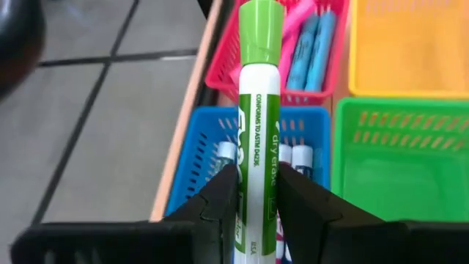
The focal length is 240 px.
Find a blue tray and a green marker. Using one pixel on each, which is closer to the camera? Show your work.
Blue tray: pixel (305, 121), depth ≈ 18.7 cm
Green marker: pixel (261, 12), depth ≈ 8.8 cm
Compare the depths: 8.8 < 18.7
Answer: green marker
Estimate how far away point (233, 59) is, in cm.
25.6
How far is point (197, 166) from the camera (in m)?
0.207
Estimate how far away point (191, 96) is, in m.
0.278
